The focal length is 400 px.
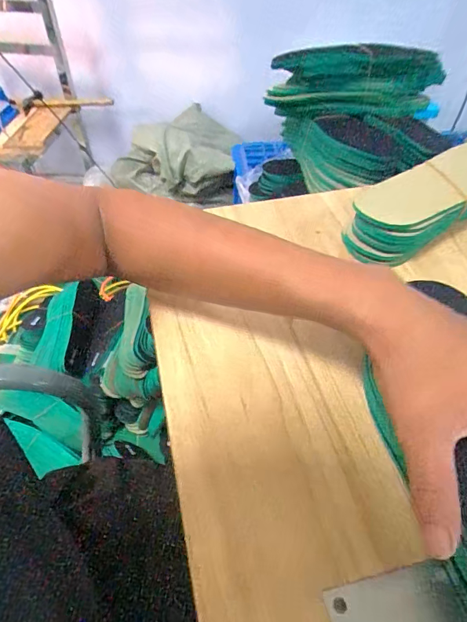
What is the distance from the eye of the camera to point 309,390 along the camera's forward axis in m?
0.306

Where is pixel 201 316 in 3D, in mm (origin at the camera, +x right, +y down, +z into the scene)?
(-28, 5, 355)

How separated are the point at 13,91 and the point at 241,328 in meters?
1.415

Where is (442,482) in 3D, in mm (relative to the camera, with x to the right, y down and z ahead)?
(105, 86, 201)

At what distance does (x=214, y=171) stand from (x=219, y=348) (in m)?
0.954

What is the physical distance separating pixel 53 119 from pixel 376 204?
45.89 inches

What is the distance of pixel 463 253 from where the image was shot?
394 millimetres

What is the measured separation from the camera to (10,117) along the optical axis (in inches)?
51.01

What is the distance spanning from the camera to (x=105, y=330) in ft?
3.474

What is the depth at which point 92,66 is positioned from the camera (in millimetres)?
1767

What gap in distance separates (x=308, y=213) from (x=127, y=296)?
21.88 inches

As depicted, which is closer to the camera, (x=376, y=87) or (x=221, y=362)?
(x=221, y=362)

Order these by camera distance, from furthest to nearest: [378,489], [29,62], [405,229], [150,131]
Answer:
[29,62] > [150,131] > [405,229] > [378,489]

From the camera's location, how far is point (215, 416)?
29.3 cm

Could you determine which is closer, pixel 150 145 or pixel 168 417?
pixel 168 417

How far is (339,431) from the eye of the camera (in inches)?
11.11

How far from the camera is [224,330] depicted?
0.346 m

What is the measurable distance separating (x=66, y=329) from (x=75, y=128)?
792 mm

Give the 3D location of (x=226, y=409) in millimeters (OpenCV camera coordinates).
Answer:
(-5, 73, 297)

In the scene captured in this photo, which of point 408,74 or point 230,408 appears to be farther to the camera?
point 408,74

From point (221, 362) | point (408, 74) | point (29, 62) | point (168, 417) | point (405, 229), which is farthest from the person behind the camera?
point (29, 62)

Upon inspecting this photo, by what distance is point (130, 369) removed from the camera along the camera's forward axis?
2.910 ft

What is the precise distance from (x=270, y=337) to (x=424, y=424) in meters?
0.153
